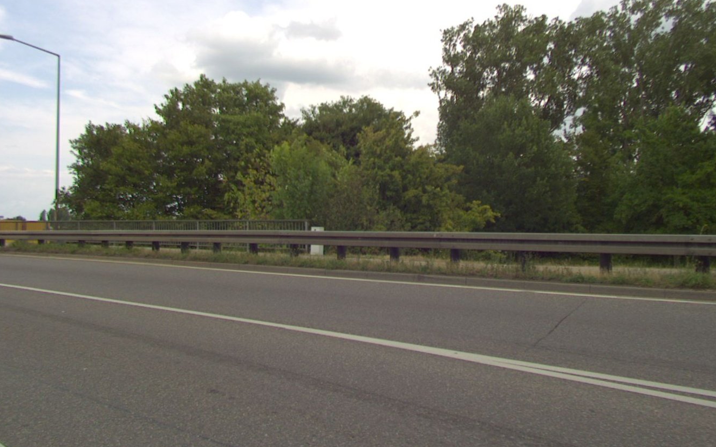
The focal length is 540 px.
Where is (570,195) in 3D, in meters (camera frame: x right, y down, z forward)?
(15.44, -1.99, 39.33)

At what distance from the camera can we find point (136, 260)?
1290 centimetres

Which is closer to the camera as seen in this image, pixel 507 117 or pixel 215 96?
pixel 215 96

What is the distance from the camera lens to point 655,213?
41.6m

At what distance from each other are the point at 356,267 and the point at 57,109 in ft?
66.2

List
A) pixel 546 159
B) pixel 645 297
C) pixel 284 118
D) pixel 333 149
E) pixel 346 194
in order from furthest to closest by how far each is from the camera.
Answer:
pixel 546 159
pixel 284 118
pixel 333 149
pixel 346 194
pixel 645 297

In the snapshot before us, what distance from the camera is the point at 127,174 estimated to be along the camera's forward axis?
80.7ft

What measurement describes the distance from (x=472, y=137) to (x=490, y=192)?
4.29 meters

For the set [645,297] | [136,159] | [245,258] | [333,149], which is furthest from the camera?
[333,149]

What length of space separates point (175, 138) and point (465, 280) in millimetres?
19268

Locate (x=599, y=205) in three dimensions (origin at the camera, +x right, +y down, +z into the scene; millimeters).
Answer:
(20940, -1507, 46866)

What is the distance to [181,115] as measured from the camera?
1010 inches

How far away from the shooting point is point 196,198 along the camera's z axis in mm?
28299

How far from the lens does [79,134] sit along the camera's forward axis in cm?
2813

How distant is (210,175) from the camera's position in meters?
25.9

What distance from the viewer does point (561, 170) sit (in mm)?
38467

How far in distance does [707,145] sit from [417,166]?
32534 mm

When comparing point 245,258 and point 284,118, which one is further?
point 284,118

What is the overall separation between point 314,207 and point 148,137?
12.1 meters

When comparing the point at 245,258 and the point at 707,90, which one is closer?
the point at 245,258

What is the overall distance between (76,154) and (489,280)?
23104 millimetres

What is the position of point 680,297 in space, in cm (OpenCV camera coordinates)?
(433, 97, 732)

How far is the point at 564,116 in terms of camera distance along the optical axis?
54.2 m
